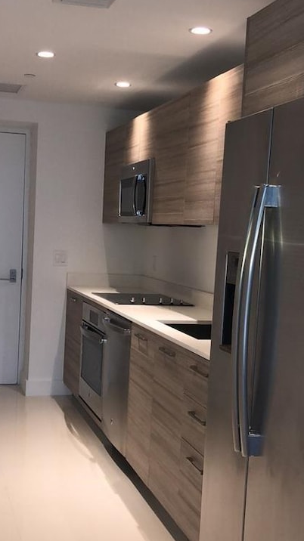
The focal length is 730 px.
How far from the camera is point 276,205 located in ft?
6.84

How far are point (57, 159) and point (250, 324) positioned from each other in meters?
3.69

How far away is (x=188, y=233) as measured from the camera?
503 cm

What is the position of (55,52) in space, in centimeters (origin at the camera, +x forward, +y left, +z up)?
(389, 52, 117)

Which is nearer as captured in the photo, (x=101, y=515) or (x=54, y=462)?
(x=101, y=515)

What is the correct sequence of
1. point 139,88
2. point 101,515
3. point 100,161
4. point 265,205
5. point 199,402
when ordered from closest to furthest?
point 265,205
point 199,402
point 101,515
point 139,88
point 100,161

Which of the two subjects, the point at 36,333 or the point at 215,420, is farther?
the point at 36,333

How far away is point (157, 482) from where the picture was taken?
335cm

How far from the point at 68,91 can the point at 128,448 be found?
8.31 feet

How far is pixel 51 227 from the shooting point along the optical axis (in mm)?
5595

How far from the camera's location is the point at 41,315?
5631 mm

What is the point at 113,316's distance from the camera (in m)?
4.24

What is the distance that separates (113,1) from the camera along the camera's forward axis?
299cm

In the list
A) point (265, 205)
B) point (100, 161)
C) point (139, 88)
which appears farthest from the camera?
point (100, 161)

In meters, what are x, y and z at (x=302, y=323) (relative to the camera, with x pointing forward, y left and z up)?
(1.91, -0.39, -0.14)

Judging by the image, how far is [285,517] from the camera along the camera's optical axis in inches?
76.8

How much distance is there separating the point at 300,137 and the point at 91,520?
2.13 meters

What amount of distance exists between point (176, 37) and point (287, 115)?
160 cm

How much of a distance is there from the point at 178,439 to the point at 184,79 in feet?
7.78

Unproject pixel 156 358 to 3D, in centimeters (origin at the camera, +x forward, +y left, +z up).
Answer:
(343, -2, -42)

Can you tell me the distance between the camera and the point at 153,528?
130 inches

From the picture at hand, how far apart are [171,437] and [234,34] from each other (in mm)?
1866

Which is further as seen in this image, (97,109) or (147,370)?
(97,109)
